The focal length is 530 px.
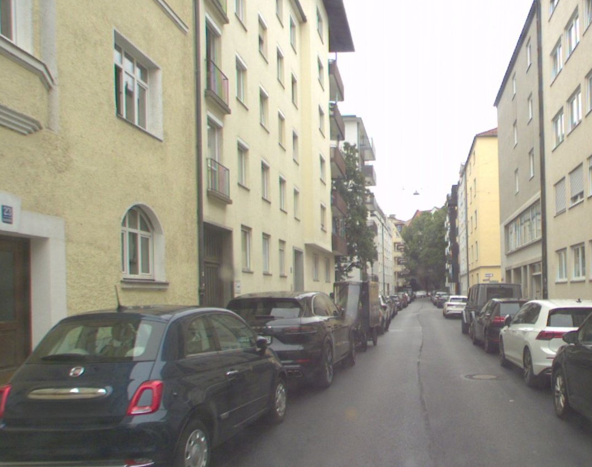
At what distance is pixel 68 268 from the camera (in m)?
9.83

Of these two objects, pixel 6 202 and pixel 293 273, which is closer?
pixel 6 202

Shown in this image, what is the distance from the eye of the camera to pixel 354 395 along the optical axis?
7.75m

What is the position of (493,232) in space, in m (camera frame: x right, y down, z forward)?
(19.31, -0.22, 49.19)

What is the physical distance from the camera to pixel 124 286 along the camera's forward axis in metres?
11.3

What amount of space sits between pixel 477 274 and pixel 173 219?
45.2m

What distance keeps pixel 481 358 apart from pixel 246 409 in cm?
821

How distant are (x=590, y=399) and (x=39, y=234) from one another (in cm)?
820

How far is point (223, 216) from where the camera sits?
16.9m

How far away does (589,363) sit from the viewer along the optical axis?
483 centimetres

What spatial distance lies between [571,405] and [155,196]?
32.7 ft

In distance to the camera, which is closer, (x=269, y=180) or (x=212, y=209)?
(x=212, y=209)

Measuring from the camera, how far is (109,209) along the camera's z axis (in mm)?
11146

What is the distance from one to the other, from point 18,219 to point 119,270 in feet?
8.74

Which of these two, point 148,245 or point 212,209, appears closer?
point 148,245

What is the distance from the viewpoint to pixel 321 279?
106 ft

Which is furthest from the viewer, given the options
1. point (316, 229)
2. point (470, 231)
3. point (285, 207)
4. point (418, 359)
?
point (470, 231)

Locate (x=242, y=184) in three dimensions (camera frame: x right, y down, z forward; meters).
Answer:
(-1.55, -1.54, 18.80)

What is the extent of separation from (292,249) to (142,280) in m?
12.9

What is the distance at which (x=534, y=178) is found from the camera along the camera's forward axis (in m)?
25.0

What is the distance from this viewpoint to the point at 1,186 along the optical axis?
862 cm

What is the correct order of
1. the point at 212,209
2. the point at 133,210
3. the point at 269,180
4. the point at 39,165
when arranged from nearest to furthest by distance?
the point at 39,165, the point at 133,210, the point at 212,209, the point at 269,180

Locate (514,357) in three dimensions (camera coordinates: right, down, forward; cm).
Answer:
(413, 230, 928)
